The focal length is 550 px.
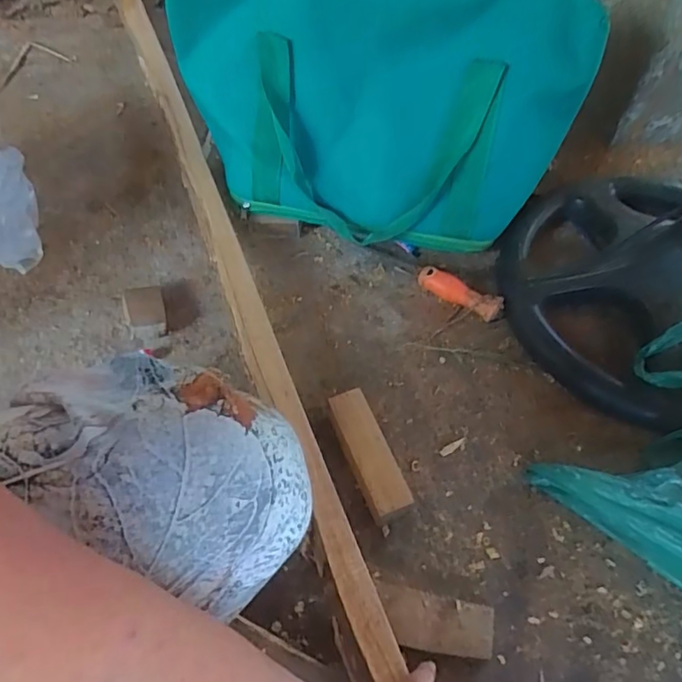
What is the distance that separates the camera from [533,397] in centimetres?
64.5

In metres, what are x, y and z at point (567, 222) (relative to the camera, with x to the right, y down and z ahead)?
(0.329, -0.172, 0.806)

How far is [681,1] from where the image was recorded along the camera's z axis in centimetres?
72.7

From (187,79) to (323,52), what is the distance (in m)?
0.181

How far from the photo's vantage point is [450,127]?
0.683 metres

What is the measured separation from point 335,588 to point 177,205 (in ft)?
1.906

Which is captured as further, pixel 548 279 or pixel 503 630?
pixel 548 279

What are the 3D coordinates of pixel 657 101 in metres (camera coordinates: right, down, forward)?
(0.479, -0.362, 0.838)

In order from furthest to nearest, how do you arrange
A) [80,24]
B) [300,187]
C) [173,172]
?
1. [80,24]
2. [173,172]
3. [300,187]

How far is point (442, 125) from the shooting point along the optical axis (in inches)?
26.94

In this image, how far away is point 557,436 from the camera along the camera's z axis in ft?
2.032

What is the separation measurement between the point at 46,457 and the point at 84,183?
67.6 centimetres

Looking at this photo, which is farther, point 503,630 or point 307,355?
point 307,355

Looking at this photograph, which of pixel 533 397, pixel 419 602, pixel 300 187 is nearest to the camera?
pixel 419 602

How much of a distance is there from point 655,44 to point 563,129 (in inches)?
8.81

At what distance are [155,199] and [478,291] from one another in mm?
489

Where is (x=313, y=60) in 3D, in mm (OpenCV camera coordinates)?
(-34, -343, 677)

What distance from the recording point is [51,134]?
0.910 metres

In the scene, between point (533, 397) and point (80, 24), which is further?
point (80, 24)

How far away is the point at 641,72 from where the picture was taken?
803 millimetres

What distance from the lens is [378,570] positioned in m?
0.534

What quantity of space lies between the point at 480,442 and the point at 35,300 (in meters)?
0.585

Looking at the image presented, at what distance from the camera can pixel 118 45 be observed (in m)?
1.044
